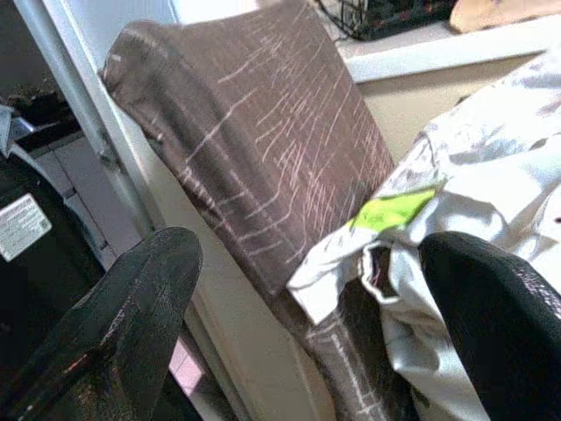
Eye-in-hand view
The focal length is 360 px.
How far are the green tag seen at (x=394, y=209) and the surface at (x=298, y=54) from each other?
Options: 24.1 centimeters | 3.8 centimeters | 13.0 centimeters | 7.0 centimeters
24.1 centimeters
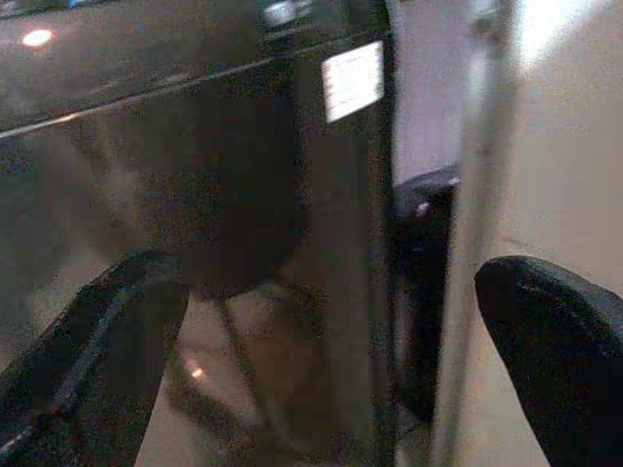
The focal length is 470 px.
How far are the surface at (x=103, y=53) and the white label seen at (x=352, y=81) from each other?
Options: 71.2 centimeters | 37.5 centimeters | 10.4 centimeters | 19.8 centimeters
19.8 centimeters
